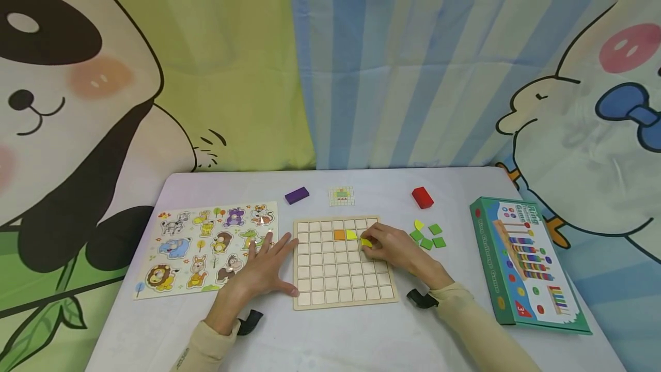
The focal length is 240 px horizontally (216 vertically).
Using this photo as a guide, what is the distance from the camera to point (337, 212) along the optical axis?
0.64 meters

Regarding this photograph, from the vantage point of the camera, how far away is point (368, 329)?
48.6cm

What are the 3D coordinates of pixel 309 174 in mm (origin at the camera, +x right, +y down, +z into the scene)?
(-71, -40, 720)

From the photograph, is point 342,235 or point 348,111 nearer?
point 348,111

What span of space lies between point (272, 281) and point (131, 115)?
48.1 centimetres

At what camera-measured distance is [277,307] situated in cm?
49.6

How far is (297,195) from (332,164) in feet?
0.47

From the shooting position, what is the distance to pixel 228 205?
63.4cm

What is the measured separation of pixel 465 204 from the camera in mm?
661

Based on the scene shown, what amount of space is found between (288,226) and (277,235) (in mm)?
35

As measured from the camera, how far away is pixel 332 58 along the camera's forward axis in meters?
0.42

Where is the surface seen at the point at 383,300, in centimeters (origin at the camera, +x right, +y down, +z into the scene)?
(10.6, 26.7, 51.2)

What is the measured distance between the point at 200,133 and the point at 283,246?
355 millimetres

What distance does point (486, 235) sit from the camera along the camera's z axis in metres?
0.57

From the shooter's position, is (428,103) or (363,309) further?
(428,103)

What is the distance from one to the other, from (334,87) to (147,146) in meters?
0.46

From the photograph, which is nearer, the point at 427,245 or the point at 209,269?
the point at 209,269

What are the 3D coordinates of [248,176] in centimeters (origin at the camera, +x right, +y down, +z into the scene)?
(-25.0, -3.4, 71.3)

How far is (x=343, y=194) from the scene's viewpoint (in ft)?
2.19

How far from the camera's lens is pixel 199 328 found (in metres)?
0.39

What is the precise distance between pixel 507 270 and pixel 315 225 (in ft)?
1.43
